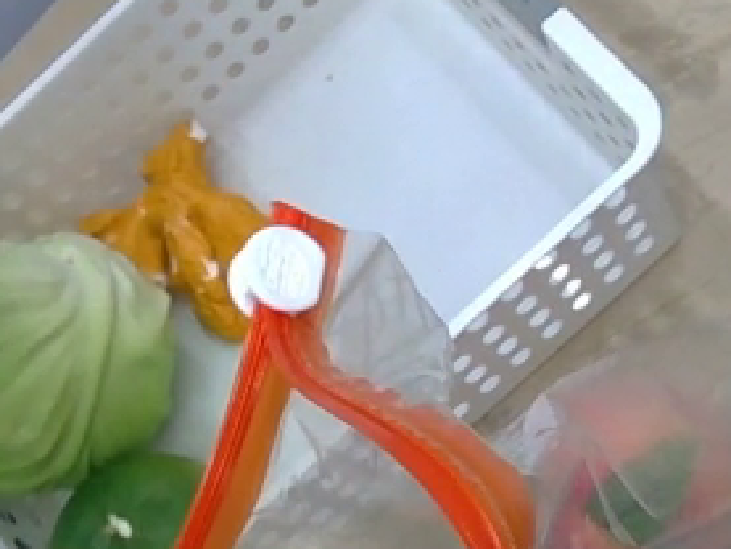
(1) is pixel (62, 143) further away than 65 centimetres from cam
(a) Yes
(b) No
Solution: (b) No
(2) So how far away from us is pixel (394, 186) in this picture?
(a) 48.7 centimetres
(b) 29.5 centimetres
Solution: (a) 48.7 centimetres
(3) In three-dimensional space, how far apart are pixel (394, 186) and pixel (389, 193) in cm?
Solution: 0.4 centimetres
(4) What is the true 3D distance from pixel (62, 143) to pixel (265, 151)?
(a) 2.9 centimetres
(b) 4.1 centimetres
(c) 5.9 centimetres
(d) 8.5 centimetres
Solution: (d) 8.5 centimetres
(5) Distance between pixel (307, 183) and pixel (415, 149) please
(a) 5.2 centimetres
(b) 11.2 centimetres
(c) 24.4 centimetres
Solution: (a) 5.2 centimetres
